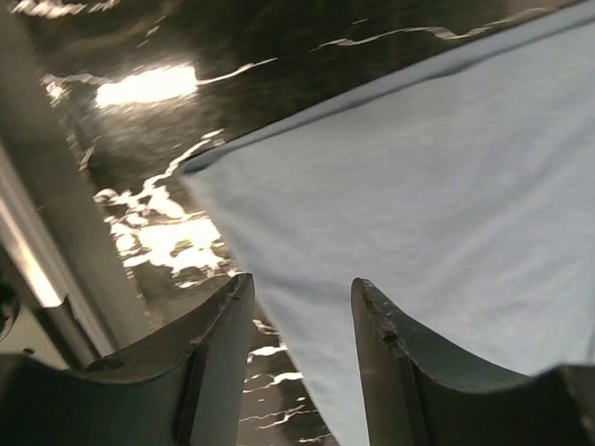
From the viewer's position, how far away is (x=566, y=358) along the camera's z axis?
33.7 cm

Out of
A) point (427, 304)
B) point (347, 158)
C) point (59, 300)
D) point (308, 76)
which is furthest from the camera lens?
point (427, 304)

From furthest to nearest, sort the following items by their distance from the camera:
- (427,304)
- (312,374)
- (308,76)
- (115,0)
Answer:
(312,374)
(427,304)
(308,76)
(115,0)

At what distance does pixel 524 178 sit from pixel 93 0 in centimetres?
21.5

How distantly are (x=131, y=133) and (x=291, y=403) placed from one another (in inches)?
9.17

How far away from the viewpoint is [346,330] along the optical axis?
285mm

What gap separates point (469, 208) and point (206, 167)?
0.141 m

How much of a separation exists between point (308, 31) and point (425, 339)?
0.135 metres

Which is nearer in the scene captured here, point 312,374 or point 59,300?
point 59,300

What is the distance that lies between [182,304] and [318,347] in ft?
0.313

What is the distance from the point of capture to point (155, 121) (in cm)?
19.2

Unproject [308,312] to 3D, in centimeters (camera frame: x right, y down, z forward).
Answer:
(0.7, 5.5, 27.1)

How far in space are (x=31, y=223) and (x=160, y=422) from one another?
0.198 m

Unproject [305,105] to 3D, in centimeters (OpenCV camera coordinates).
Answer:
(0.4, -5.2, 19.6)

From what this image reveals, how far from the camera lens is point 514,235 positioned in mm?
254

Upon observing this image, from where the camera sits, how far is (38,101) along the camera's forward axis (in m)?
0.182

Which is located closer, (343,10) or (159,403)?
(159,403)

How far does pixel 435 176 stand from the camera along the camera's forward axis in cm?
22.4

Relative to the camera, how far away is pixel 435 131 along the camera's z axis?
0.687ft

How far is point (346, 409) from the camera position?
341mm

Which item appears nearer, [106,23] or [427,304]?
[106,23]

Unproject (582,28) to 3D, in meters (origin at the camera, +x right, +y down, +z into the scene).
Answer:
(0.124, -0.085, 0.189)

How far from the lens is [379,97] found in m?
0.197
